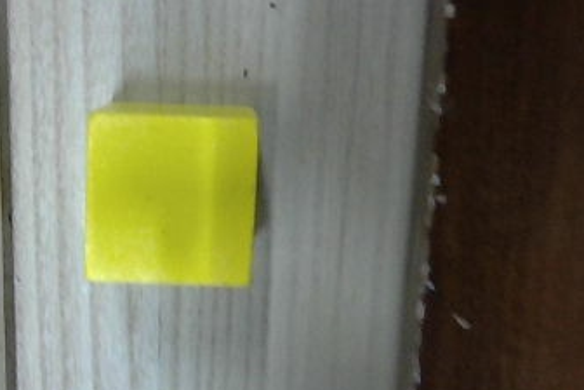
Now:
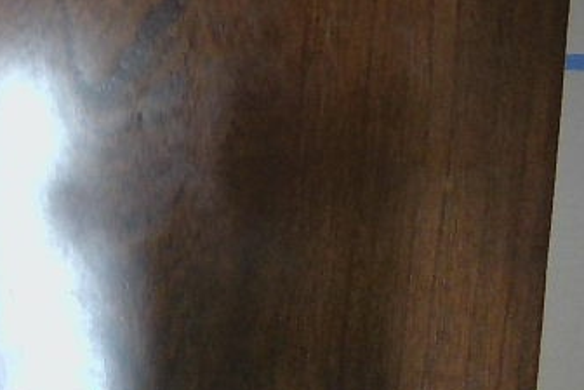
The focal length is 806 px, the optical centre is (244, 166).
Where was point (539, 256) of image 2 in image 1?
out of view
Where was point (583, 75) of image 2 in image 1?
out of view
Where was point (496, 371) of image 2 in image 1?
out of view
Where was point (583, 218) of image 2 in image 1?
out of view
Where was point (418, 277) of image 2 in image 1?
out of view
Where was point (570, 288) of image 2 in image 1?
out of view
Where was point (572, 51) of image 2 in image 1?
out of view
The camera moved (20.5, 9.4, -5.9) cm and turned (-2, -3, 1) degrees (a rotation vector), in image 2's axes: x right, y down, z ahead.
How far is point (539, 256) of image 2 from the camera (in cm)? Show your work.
Same point in image 1: out of view, so can't triangulate
Depth by eye ≈ 28.5 cm
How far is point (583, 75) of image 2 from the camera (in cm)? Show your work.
Same point in image 1: out of view, so can't triangulate
Depth by eye ≈ 48.8 cm
